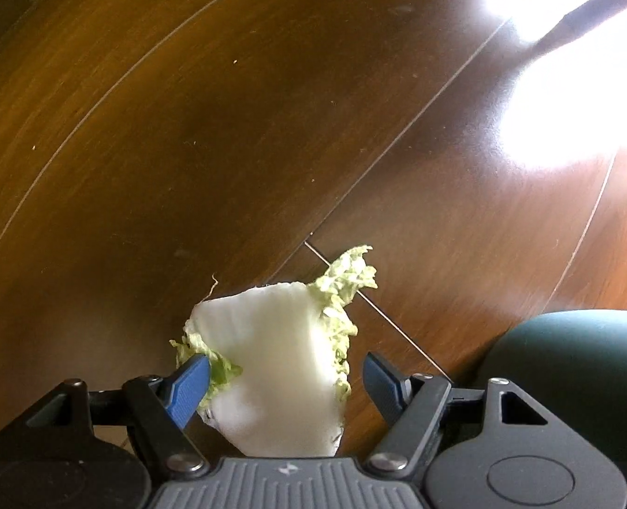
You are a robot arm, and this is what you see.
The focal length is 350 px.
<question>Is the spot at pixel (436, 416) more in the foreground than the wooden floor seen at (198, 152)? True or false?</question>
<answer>true</answer>
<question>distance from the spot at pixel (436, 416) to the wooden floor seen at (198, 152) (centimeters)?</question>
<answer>19.3cm</answer>
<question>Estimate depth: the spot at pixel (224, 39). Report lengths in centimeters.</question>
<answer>20.2cm</answer>
